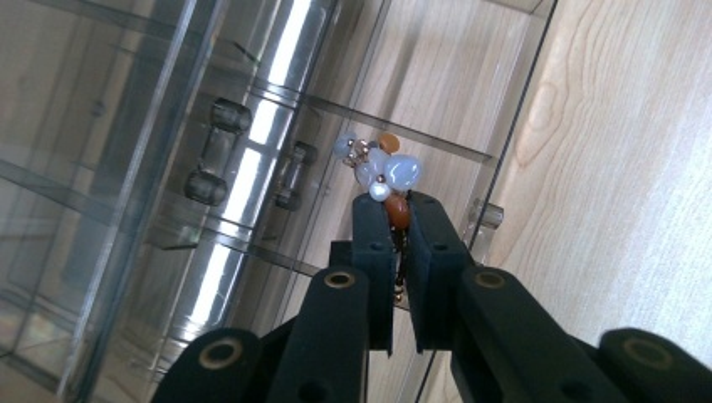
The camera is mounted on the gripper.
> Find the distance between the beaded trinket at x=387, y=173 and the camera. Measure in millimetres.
around 110 millimetres
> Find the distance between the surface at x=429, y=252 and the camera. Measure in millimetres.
around 80 millimetres
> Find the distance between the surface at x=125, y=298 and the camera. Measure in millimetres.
around 110 millimetres
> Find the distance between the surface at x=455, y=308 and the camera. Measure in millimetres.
around 80 millimetres
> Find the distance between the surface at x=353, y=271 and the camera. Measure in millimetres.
around 76 millimetres
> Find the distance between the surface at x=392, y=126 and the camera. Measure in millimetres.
around 199 millimetres
